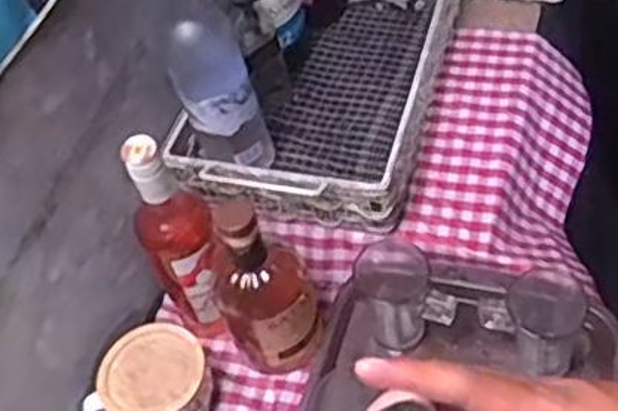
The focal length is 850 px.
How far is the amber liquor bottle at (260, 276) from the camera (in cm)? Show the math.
Edge pixels: (225, 199), (298, 369)
True size ~ 17.5 cm
Apparent size = sqrt((298 - 225)**2 + (369 - 199)**2) = 185 px
Distance = focal length * true size / apparent size = 850 * 17.5 / 185 = 80.4 cm
